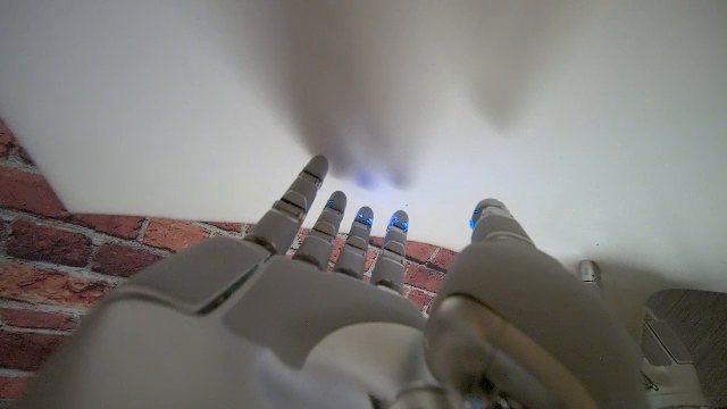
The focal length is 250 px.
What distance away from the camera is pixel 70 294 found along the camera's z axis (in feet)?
1.380

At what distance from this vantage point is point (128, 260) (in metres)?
0.428

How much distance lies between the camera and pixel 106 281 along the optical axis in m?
0.429

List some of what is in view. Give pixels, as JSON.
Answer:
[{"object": "foam", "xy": [340, 78]}]

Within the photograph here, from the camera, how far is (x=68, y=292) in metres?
0.418

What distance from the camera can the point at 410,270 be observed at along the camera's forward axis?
64.7cm

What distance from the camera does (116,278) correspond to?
0.432 m
